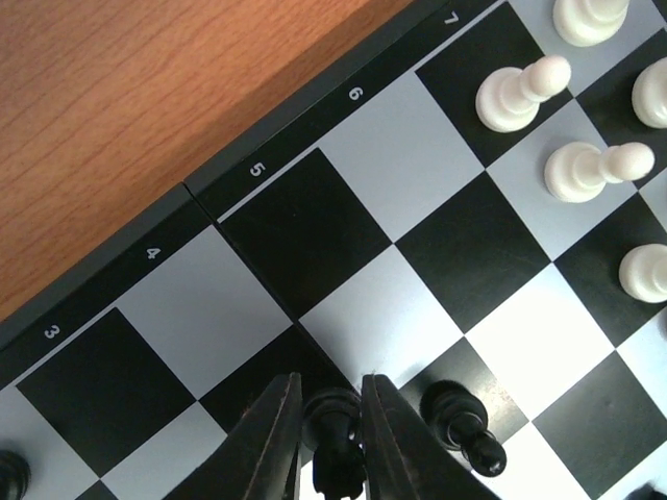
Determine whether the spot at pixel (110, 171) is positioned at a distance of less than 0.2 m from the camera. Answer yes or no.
yes
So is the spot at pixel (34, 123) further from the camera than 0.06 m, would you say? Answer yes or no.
yes
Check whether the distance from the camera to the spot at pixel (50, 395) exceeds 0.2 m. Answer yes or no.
no
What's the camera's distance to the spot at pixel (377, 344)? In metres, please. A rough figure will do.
0.11 m
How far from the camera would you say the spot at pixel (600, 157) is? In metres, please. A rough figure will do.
0.09 m
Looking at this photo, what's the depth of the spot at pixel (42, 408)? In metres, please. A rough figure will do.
0.10 m
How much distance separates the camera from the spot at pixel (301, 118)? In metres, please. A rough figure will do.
0.10 m
